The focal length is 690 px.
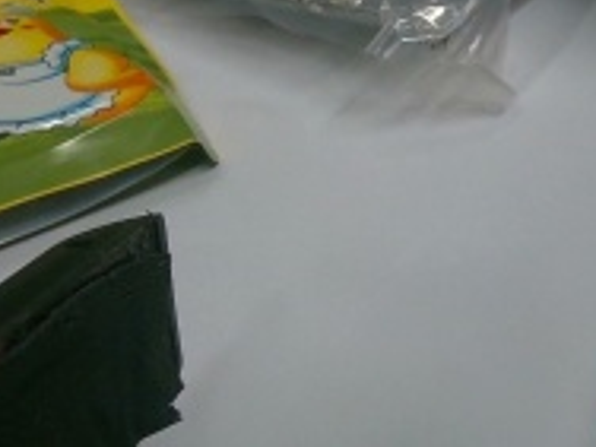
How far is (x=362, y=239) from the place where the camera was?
0.205m

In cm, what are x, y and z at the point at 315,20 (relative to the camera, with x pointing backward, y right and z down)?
(-27.4, 0.8, -8.0)

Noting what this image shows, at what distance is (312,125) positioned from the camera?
0.247 metres

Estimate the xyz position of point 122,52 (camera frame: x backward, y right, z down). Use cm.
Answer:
(-25.4, -5.8, -5.9)

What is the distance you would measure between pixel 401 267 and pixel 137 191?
0.086 m

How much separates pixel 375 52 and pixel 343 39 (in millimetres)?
13

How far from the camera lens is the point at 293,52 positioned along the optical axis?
282 millimetres

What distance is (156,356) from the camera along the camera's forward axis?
0.089 metres

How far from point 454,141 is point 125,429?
0.581ft

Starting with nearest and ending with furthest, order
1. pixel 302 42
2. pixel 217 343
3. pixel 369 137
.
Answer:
pixel 217 343 → pixel 369 137 → pixel 302 42

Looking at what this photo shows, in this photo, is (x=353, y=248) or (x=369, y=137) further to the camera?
(x=369, y=137)

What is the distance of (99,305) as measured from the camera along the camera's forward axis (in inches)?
3.06

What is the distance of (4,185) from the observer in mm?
205

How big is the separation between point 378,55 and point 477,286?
12.2 centimetres

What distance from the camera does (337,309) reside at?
0.612ft

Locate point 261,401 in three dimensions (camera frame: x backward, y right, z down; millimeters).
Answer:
(-168, -8, 42)

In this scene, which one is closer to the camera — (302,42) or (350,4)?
(350,4)

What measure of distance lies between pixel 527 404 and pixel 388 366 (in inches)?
1.41

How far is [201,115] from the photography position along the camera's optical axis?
0.254 metres

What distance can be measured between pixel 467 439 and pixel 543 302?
0.048m

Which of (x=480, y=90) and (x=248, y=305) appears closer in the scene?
(x=248, y=305)

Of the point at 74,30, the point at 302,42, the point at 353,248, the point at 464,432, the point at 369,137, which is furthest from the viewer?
the point at 302,42

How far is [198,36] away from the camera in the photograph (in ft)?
0.966
